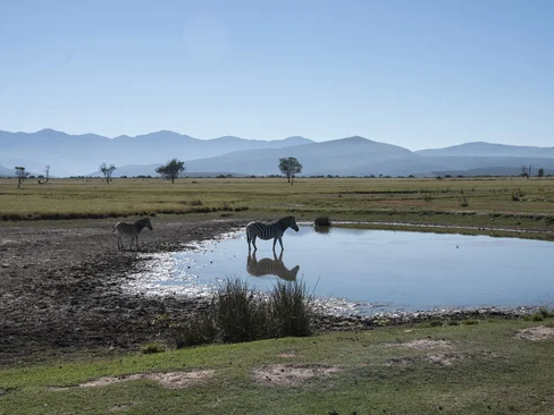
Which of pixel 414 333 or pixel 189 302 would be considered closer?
pixel 414 333

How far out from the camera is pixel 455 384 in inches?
372

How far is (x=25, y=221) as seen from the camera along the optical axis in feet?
147

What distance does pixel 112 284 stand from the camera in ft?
71.1

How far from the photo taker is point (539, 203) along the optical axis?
54441 millimetres

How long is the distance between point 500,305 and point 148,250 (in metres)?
18.3

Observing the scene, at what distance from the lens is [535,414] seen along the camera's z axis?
8.29 m

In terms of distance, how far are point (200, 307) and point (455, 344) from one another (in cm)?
810

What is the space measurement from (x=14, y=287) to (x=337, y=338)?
40.8ft

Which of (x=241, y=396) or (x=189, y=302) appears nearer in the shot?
(x=241, y=396)

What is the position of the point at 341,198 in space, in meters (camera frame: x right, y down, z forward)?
(7.32, -0.97, 70.36)

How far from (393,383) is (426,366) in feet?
3.50

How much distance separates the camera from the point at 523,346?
11681 mm

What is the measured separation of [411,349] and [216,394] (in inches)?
163

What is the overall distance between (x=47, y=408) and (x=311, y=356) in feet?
15.3

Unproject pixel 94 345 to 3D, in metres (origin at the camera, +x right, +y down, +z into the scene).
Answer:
(-4.09, 3.10, 13.62)

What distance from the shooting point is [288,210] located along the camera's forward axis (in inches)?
2208

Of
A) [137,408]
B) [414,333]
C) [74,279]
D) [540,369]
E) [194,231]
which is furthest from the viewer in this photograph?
[194,231]

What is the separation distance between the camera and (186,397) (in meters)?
8.90

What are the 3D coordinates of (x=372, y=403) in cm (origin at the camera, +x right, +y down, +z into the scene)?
(134, 275, 866)

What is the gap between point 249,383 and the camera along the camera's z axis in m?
9.45

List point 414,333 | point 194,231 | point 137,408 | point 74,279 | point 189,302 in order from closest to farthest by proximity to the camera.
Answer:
point 137,408 → point 414,333 → point 189,302 → point 74,279 → point 194,231
